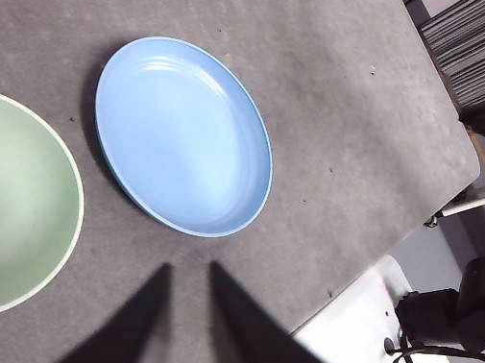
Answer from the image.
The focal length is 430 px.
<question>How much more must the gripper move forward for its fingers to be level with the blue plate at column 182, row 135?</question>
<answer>0.303 m.</answer>
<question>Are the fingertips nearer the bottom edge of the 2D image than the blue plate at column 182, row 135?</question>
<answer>Yes.</answer>
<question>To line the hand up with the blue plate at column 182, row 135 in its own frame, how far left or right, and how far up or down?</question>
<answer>Left 0.010 m and down 0.045 m.</answer>
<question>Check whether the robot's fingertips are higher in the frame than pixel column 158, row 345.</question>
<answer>Yes.</answer>
